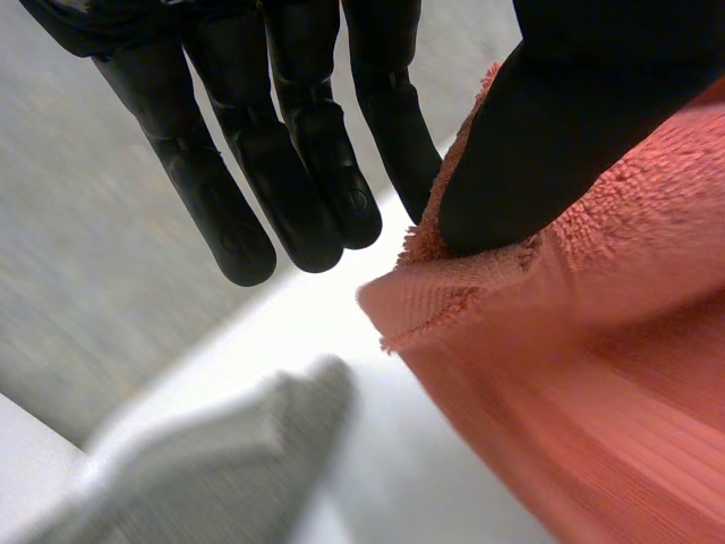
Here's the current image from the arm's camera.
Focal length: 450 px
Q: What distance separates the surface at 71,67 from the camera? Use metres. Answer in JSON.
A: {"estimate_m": 0.472}
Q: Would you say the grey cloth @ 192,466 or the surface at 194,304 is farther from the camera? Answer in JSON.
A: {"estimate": "surface at 194,304"}
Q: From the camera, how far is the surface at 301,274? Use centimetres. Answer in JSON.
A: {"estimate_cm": 57.8}
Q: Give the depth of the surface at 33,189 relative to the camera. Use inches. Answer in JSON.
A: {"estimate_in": 19.1}
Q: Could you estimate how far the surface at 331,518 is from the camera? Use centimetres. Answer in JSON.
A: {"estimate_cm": 24.1}
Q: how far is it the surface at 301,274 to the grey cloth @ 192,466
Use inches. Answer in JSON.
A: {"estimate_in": 13.9}
